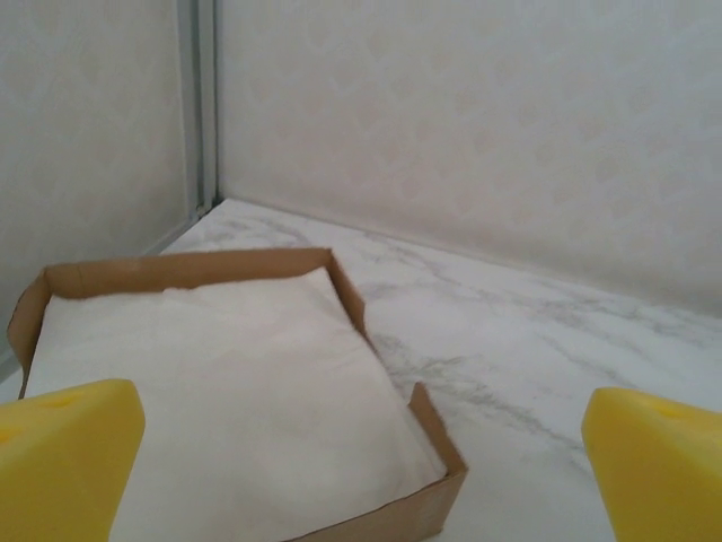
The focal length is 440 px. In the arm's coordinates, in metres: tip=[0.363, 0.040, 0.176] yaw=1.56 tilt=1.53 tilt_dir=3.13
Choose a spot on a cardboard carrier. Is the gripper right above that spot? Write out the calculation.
Cardboard carrier: at (414, 518)
Going straight down, the gripper lands: below the picture
Gap right in the picture ≈ 0.044 m
Gap up in the picture ≈ 0.050 m
Picture right, in the arm's axes = (cos(yaw), sin(yaw)) = (cos(1.56), sin(1.56)) = (0.011, 1.000)
Picture up, in the arm's axes = (-sin(yaw), cos(yaw)) = (-1.000, 0.011)
Move = gap right × picture right + gap up × picture up = 0.044 × (0.011, 1.000) + 0.050 × (-1.000, 0.011) = (-0.050, 0.045) m
New position = tip + move = (0.363, 0.040) + (-0.050, 0.045) = (0.313, 0.085) m
Distance to move = √((-0.050)² + 0.045²) = 0.067 m
Lined up (within 0.02 m)? 0.067 ≥ 0.02, so no
